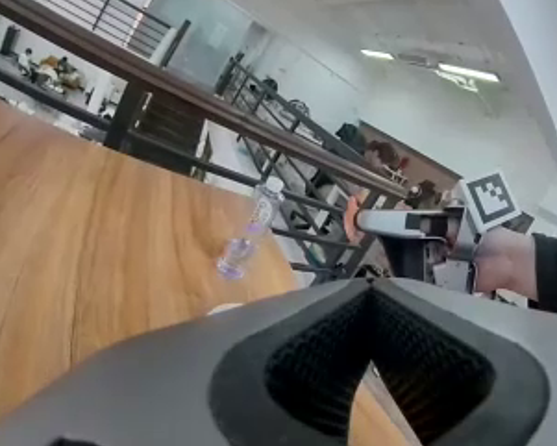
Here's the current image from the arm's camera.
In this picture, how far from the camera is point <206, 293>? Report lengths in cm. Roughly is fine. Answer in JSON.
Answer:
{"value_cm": 55}
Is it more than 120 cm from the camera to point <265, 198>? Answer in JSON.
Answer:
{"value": false}
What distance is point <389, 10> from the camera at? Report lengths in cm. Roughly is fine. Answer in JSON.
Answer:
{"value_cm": 350}
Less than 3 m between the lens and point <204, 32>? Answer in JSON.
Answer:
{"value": false}
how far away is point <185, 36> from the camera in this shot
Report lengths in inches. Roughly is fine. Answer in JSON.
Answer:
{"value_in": 211}
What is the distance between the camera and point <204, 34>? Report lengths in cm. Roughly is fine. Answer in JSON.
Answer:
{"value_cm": 547}
